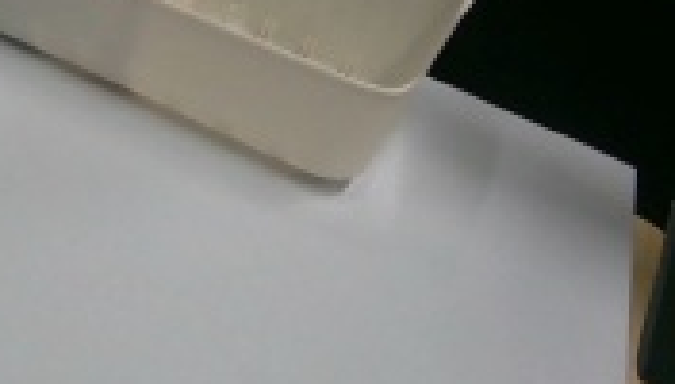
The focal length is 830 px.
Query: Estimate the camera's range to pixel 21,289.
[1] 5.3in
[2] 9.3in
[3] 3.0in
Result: 2
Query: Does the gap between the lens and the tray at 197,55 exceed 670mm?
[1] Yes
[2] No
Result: 2
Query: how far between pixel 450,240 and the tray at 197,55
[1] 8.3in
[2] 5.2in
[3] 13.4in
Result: 2
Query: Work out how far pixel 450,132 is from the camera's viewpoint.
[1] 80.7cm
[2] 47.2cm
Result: 2
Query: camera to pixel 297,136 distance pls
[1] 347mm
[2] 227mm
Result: 1
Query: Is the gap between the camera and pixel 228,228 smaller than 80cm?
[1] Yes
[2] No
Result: 1
